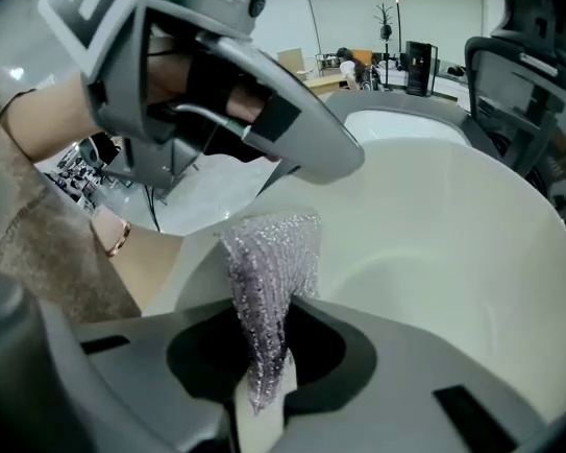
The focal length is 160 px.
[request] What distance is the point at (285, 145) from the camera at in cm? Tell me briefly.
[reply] Somewhere near 7.8 cm.
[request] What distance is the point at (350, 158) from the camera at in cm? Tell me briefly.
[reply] Roughly 8.8 cm from the viewpoint.
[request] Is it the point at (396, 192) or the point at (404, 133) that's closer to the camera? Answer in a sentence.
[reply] I'd say the point at (396, 192).
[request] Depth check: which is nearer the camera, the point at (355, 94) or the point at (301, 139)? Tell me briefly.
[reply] Going with the point at (301, 139).
